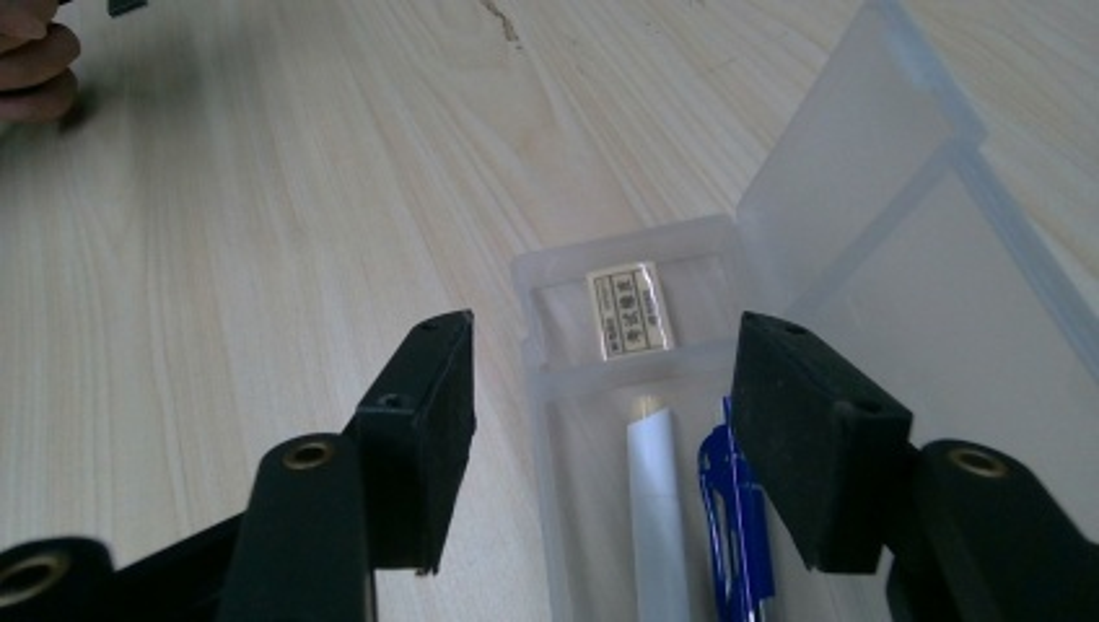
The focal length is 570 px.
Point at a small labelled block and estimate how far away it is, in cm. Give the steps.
Pixel: (628, 309)
Endpoints: (597, 317), (658, 305)
Apparent span = √((658 − 597)² + (317 − 305)²) = 62 px
Actual span ≈ 1.9 cm
Distance from the camera = focal length × actual span / apparent span = 570 × 1.9 / 62 = 17.5 cm
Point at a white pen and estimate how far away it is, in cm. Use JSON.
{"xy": [657, 493], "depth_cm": 15.0}
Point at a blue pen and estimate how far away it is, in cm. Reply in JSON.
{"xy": [734, 517], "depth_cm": 14.4}
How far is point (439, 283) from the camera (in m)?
0.20
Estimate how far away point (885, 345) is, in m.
0.12
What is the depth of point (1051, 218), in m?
0.18
